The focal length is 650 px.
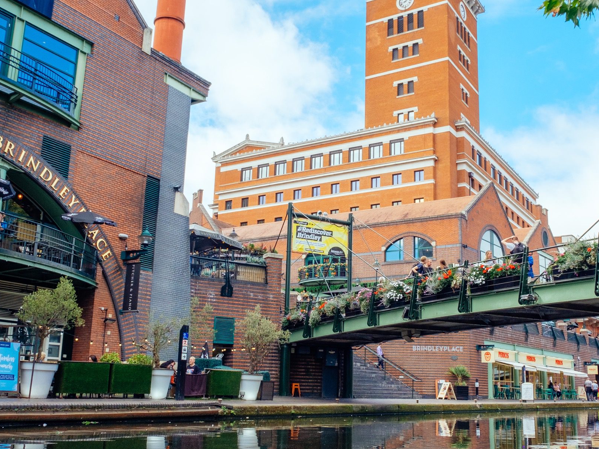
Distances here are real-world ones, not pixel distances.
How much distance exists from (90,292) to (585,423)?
16.8 metres

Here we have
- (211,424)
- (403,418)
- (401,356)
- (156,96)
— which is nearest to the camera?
(211,424)

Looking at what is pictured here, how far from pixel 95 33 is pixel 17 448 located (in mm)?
18281

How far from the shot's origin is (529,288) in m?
17.5

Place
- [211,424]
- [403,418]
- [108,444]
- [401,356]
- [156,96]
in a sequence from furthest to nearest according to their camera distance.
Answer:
[401,356] → [156,96] → [403,418] → [211,424] → [108,444]

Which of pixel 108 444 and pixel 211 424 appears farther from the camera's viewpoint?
pixel 211 424

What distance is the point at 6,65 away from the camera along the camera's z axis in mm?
21177

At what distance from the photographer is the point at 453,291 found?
65.6 ft

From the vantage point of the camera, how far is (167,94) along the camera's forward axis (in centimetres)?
2609

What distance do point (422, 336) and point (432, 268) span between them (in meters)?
8.32

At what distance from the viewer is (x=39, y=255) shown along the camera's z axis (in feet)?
67.7

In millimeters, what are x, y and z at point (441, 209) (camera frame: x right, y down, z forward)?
(9682, -1051, 43922)

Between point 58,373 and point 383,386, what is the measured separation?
1843cm

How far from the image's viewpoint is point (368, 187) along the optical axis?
58906 mm

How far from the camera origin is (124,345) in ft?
72.9

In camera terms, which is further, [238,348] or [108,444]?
[238,348]

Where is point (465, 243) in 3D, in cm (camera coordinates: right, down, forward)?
(1079, 125, 4172)

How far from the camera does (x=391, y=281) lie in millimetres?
22701

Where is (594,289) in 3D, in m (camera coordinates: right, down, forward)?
(7.56, 1.67, 16.14)

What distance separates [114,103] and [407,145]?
37842mm

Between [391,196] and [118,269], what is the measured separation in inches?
1485

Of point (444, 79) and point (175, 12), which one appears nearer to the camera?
point (175, 12)

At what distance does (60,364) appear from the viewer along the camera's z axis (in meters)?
16.8
